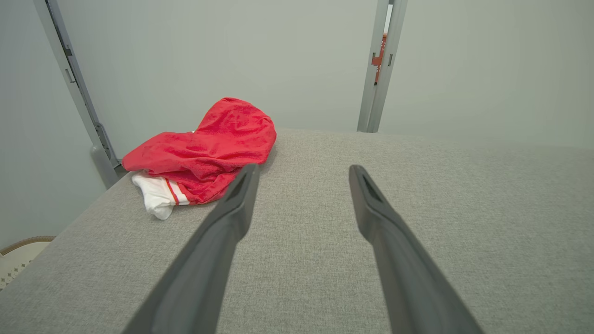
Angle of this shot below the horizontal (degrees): 37°
